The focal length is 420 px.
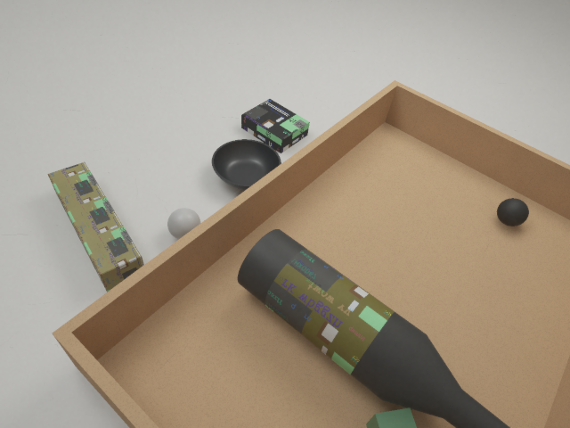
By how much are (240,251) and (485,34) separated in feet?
2.911

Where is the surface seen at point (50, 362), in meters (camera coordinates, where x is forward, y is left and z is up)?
(0.414, 0.232, -0.147)

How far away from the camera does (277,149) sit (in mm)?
654

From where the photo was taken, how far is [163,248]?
51.6 centimetres

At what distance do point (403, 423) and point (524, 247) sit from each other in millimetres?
330

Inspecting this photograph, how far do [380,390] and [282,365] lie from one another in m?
0.103

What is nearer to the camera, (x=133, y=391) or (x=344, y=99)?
(x=133, y=391)

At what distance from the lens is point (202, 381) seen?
41.4cm

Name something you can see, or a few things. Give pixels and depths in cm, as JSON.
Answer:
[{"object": "ball", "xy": [512, 212], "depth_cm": 57.2}, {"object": "box", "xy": [274, 125], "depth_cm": 65.5}]

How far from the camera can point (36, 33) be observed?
815 mm

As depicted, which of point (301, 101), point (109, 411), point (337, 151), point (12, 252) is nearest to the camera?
point (109, 411)

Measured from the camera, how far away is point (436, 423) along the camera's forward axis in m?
0.410

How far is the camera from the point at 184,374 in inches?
16.42

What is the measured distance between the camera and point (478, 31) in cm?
103.1

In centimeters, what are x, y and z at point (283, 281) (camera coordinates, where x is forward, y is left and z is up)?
(41.8, 0.1, -6.7)

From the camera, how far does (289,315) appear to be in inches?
16.52

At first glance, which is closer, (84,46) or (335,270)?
(335,270)

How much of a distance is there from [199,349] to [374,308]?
0.185m
